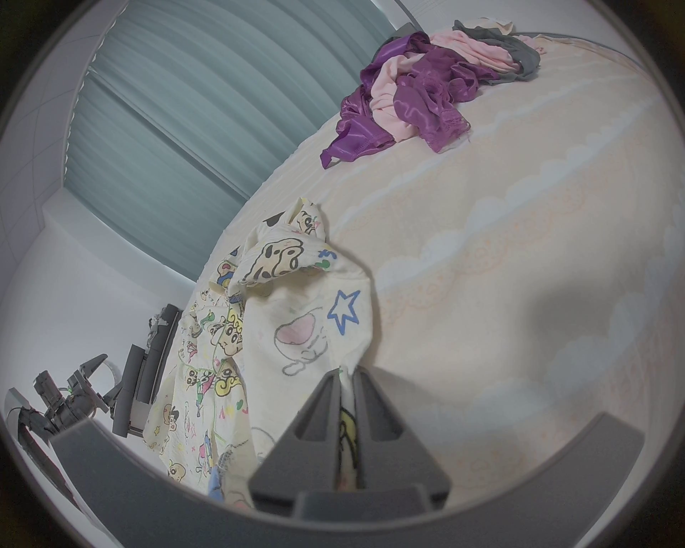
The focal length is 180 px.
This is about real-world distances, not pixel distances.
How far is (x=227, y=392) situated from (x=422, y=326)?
0.549ft

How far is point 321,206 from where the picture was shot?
0.20 meters

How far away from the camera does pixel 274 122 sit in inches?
40.53

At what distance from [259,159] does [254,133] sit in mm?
202

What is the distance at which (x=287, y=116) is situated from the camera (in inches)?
39.89

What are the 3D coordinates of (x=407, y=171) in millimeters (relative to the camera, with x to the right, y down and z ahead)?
(54, -84, 134)

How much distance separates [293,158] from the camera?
71.2 cm

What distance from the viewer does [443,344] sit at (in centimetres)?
6.4

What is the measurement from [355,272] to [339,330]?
1.24 inches

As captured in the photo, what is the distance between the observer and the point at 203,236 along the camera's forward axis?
5.350 ft

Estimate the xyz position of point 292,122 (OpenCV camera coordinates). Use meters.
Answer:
(-0.347, -1.068, 1.049)

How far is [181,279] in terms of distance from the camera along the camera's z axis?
1.96 m

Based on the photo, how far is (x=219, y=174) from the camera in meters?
1.23

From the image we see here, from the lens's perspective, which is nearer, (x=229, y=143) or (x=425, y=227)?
(x=425, y=227)

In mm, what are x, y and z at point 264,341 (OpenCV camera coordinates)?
(-48, 41, 105)

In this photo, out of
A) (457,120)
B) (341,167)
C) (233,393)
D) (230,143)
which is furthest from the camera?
(230,143)

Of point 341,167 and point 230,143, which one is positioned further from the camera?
point 230,143

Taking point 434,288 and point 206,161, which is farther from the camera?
point 206,161

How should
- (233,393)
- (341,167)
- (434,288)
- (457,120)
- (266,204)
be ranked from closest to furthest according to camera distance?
(434,288) → (457,120) → (233,393) → (341,167) → (266,204)

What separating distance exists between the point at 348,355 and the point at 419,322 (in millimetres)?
35

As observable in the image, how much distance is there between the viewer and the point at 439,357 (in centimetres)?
6.2

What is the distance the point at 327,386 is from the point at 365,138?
0.846ft

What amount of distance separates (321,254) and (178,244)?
95.19 inches
